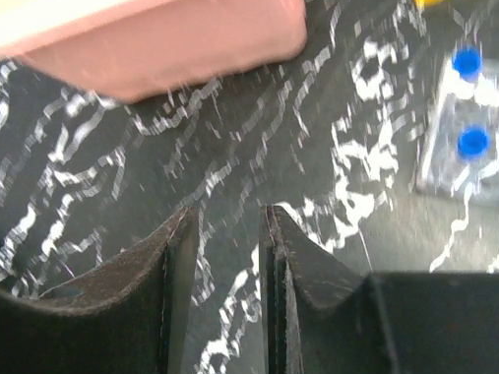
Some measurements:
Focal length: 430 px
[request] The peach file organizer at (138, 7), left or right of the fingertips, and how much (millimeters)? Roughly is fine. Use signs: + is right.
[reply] -44
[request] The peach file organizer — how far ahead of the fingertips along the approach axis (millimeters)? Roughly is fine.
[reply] 108
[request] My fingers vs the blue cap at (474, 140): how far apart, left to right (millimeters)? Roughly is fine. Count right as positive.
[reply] 110
